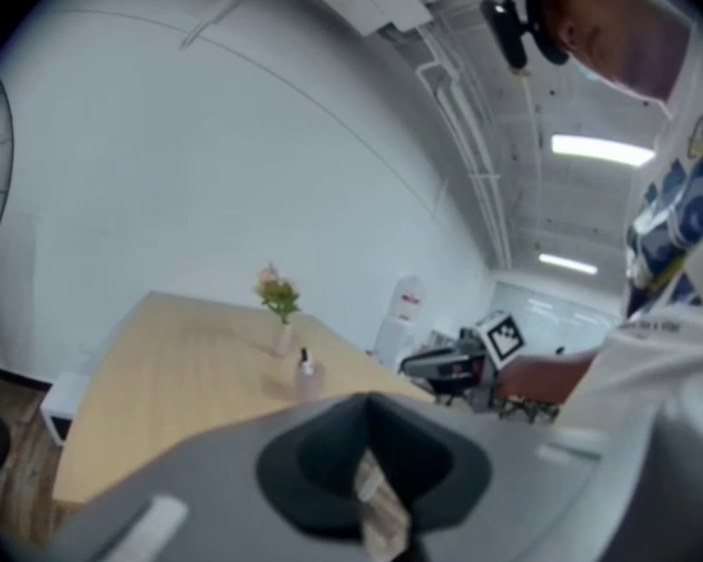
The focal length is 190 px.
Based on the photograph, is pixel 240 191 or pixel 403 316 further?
pixel 403 316

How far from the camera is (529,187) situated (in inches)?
100.30

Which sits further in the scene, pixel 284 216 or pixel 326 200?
pixel 326 200

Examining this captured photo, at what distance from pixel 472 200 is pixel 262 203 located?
3.302 m

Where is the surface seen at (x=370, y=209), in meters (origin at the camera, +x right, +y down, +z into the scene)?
(0.146, -0.579, 1.526)

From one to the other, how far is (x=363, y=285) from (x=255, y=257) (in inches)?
35.96

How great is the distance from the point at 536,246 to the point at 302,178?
4.722 metres

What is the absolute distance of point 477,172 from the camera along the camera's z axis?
181.7cm

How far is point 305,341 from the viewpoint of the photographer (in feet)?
2.797

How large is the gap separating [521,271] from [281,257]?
18.481 ft

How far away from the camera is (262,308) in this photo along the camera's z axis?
3.682 feet

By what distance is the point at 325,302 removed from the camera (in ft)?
4.747

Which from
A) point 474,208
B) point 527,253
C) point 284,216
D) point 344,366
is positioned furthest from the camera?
point 527,253

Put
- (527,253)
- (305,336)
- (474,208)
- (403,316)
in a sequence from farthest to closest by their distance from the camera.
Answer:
(527,253)
(474,208)
(403,316)
(305,336)

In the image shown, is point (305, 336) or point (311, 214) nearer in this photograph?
point (305, 336)

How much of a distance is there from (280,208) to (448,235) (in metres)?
2.274

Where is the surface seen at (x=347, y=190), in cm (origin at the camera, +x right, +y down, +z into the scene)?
(-3.7, -65.3, 134.0)

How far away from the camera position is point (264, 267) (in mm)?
1102

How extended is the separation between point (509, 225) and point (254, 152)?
4.683m

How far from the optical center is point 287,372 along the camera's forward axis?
56.3cm

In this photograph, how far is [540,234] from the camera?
334.3 cm

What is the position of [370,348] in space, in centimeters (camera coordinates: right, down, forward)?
(19.3, 71.3, 195.9)

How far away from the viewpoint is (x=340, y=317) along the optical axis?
1584 mm
